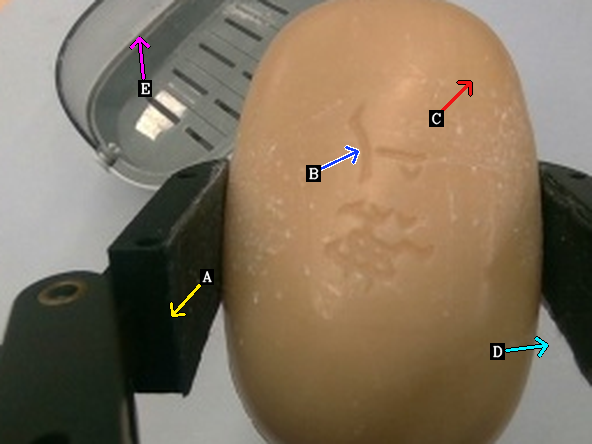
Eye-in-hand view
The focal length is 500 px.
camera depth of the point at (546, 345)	198 mm.
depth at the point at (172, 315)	78 mm.
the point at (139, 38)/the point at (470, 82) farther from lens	The point at (139, 38).
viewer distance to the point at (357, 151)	84 mm.
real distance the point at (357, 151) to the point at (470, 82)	26 mm.
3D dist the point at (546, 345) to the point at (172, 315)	175 mm.
